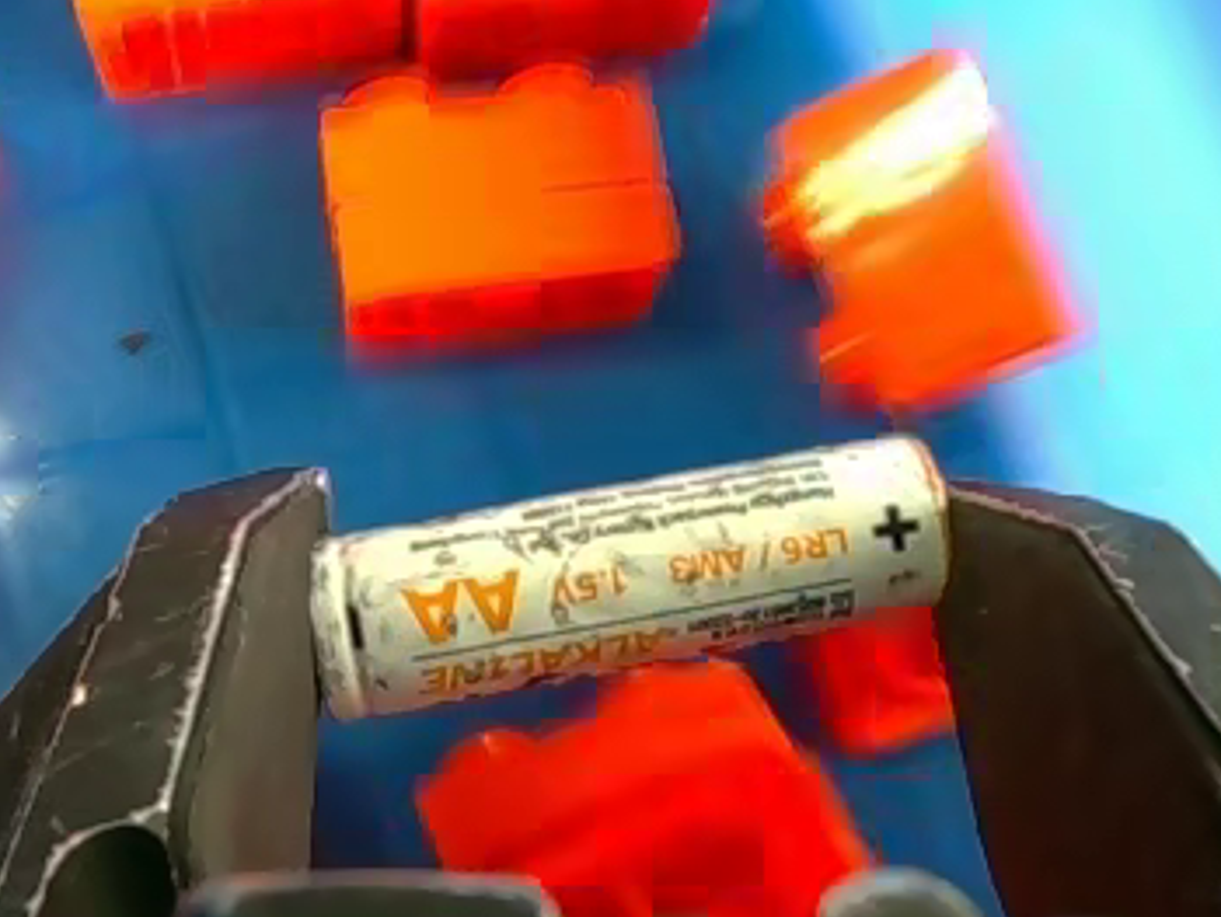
Q1. What width must the gripper clear to close on the battery? (in inches) Reply in plain English.
A1. I'd estimate 0.5 in.

Q2. camera to the battery distance pls
(in inches) Reply in plain English.
A2. Its depth is about 3.8 in.

Q3. Need the battery's length. (in inches) Reply in plain English.
A3. 1.8 in end to end.

